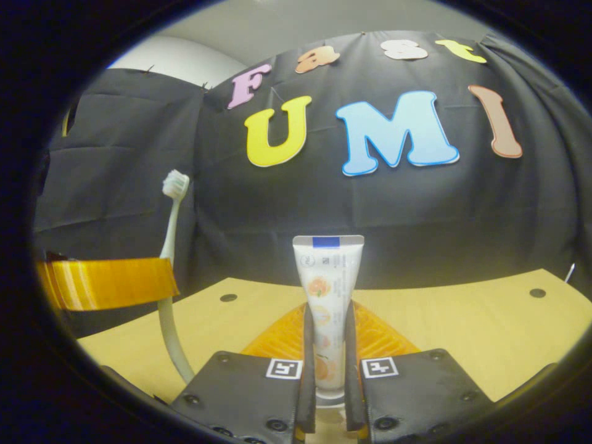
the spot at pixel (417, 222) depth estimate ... 48 cm
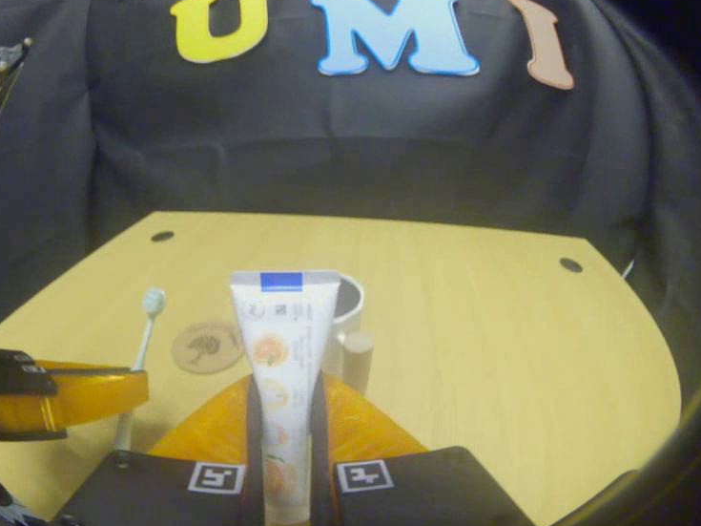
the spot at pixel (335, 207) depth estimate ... 72 cm
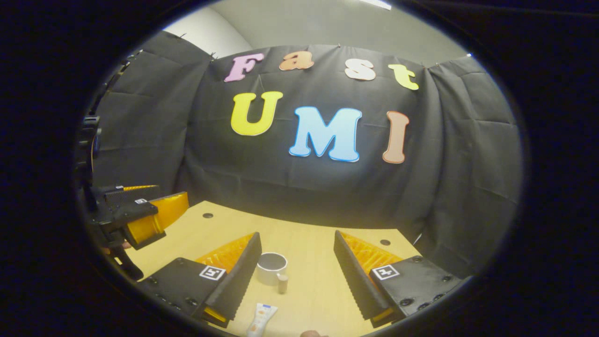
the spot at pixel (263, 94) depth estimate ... 78 cm
